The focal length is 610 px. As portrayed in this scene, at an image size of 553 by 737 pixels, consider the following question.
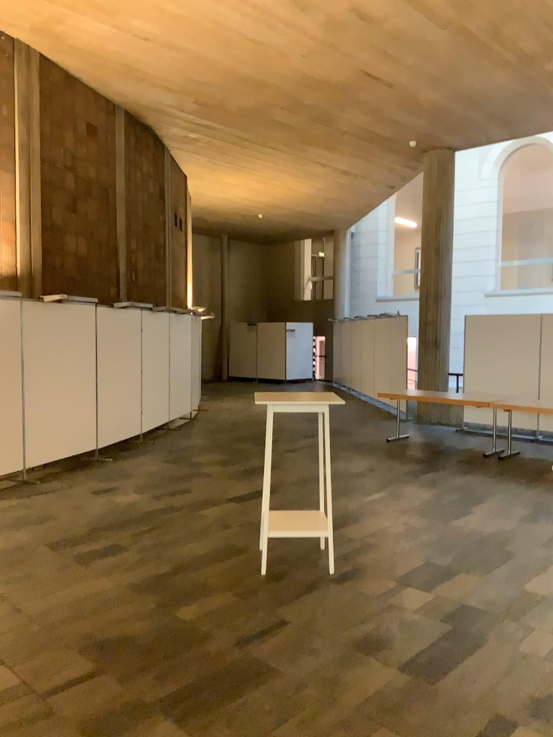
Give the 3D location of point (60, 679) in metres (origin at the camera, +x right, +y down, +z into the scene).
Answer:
(-0.99, 1.48, 2.84)

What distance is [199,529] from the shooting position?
193 inches

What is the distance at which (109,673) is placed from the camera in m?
2.90

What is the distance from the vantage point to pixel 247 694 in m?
2.75

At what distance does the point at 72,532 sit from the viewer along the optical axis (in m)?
4.80

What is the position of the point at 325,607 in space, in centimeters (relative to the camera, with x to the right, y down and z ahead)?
(30, 146, 363)

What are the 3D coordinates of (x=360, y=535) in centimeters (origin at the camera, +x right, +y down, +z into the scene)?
(67, 138, 482)

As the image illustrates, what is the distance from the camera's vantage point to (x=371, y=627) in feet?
11.1

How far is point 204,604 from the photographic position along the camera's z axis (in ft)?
12.0

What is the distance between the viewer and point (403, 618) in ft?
11.5

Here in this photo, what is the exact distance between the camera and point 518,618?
3496 millimetres

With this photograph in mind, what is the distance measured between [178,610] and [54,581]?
93 centimetres

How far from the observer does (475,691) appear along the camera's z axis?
2.81 m

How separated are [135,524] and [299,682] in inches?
98.0
